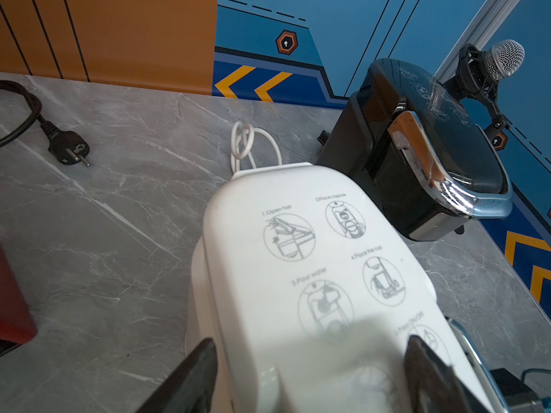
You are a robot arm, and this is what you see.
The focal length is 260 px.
(1) If the black machine at <407, 143> were slid straight up to the top edge of the photo, would it still be in the left half?
Solution: No
(2) To drag the black machine at <407, 143> toward the middle of the image, which side of it do you hold, right or left?
Solution: Left
